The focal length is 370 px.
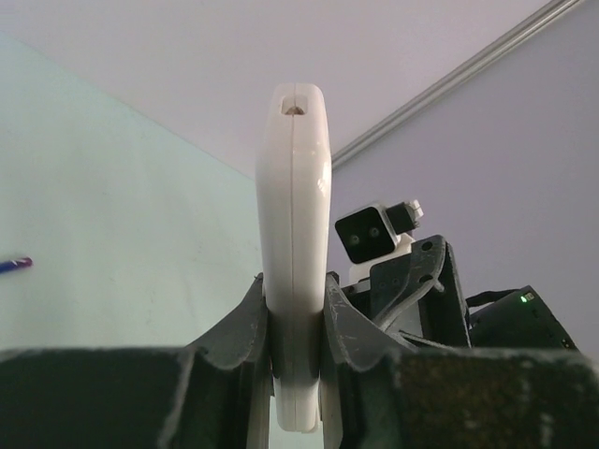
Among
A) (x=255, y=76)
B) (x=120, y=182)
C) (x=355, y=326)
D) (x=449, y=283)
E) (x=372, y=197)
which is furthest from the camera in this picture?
(x=372, y=197)

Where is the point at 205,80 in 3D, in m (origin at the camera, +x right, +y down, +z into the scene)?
(-0.173, -0.260, 0.647)

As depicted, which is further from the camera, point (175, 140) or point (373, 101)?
point (373, 101)

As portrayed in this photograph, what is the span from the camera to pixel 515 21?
2.679 ft

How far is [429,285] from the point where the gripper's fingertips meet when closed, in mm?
89

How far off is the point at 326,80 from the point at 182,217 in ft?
1.342

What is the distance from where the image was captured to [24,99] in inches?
17.92

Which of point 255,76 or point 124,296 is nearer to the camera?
point 124,296

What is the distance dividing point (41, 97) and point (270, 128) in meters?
0.537

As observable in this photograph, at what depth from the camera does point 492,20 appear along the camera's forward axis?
30.89 inches

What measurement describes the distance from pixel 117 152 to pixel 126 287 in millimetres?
232

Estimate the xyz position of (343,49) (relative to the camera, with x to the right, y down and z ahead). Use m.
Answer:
(0.080, -0.346, 0.705)

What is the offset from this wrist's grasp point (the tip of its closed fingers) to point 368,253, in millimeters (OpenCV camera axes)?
(56, 4, 153)

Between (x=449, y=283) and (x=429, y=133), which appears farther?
(x=429, y=133)

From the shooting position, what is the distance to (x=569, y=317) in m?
0.677

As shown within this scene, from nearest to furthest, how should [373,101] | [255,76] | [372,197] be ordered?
1. [255,76]
2. [373,101]
3. [372,197]

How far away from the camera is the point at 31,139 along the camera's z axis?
431 millimetres

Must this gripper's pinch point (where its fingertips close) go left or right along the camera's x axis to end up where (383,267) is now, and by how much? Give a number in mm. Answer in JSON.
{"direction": "right", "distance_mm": 58}

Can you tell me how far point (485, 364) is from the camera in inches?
1.32

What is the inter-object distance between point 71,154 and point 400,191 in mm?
693

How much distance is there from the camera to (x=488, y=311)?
0.264m

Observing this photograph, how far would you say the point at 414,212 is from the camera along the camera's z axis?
293 mm

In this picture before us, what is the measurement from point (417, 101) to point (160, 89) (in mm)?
609

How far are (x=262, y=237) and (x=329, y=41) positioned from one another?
684 mm

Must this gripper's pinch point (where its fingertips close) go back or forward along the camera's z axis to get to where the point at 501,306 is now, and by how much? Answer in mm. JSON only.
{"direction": "forward", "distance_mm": 111}

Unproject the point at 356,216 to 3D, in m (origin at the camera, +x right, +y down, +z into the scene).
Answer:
(0.044, -0.009, 0.299)

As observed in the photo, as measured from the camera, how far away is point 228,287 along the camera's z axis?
610mm
